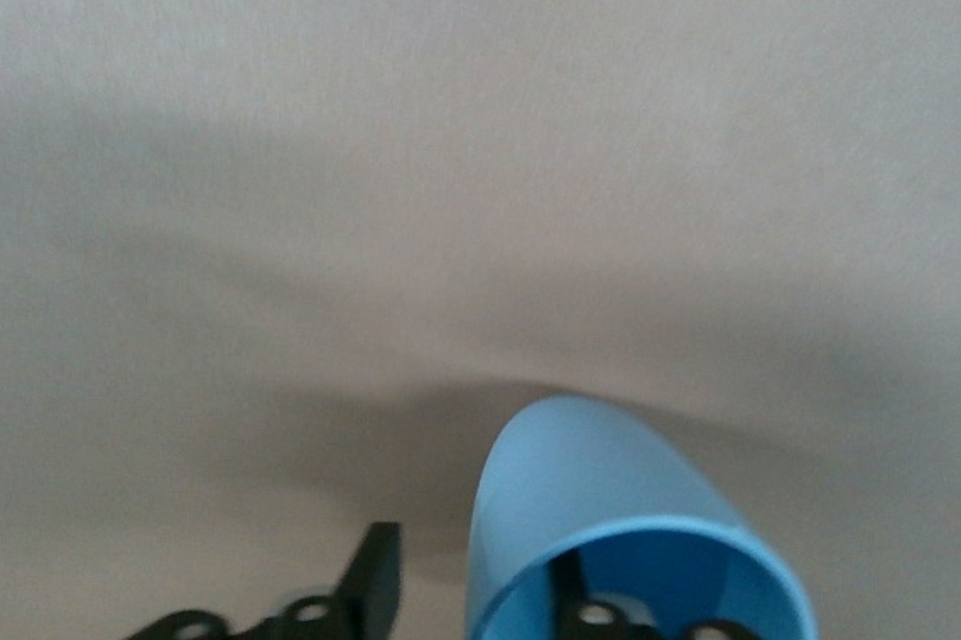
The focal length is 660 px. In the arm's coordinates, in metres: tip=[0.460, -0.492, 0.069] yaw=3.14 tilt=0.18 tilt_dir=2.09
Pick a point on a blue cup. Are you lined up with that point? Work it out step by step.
Blue cup: at (580, 477)
Spot straight below the gripper: (470, 587)
Error right in the picture ~ 0.028 m
Error up in the picture ~ 0.028 m
Picture right, in the arm's axes = (cos(yaw), sin(yaw)) = (cos(3.14), sin(3.14)) = (-1.000, 0.002)
Picture up, in the arm's axes = (-sin(yaw), cos(yaw)) = (-0.002, -1.000)
Move = error right * picture right + error up * picture up = 0.028 * (-1.000, 0.002) + 0.028 * (-0.002, -1.000) = (-0.028, -0.028) m
New position = tip + move = (0.460, -0.492) + (-0.028, -0.028) = (0.432, -0.520) m
Distance to move = sqrt((-0.028)**2 + (-0.028)**2) = 0.040 m
Lined up (within 0.02 m)? 0.040 >= 0.02, so no
